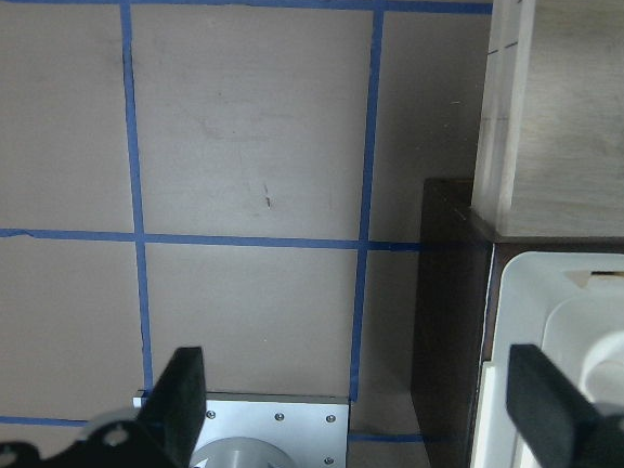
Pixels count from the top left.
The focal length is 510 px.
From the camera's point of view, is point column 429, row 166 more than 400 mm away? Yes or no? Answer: Yes.
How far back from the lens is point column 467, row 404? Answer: 364 mm.
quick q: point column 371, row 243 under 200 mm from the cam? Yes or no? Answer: No.
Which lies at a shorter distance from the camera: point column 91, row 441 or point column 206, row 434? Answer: Point column 91, row 441.
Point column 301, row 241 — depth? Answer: 539 mm.
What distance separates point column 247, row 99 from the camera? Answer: 498 mm.
